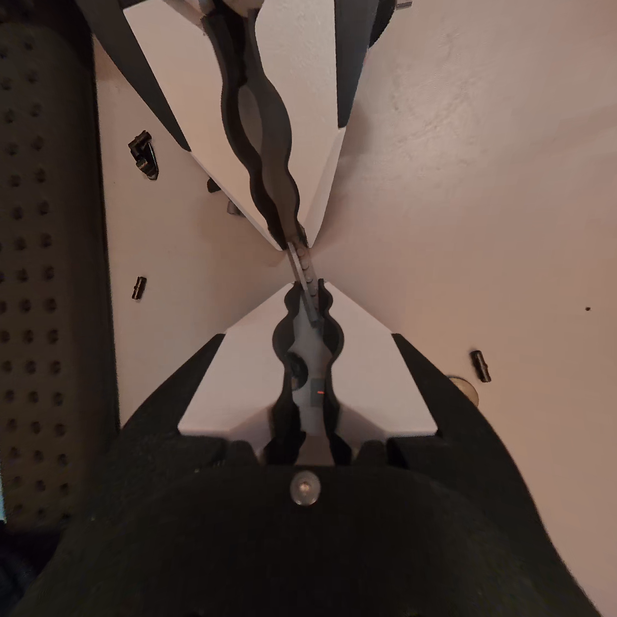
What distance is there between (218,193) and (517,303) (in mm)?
184

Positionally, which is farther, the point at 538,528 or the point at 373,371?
the point at 373,371

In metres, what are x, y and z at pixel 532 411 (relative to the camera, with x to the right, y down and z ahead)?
(0.115, 0.053, 0.133)

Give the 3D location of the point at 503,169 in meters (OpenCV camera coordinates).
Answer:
(0.099, -0.071, 0.132)

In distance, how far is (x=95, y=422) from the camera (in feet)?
0.594

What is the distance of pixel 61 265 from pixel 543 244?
287 millimetres

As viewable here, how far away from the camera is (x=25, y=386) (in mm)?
185

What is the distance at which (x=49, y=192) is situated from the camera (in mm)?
174

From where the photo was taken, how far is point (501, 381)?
136 mm

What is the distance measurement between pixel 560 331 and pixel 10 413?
35.5cm

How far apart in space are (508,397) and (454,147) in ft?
0.442

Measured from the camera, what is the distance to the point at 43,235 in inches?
6.92

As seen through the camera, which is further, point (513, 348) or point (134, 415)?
point (513, 348)

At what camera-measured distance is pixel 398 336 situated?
94 mm

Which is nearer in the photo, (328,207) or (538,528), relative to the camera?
(538,528)

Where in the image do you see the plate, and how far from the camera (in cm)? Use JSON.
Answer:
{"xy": [304, 268], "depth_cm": 15.6}

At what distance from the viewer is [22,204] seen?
0.586ft

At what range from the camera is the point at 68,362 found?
0.175 m
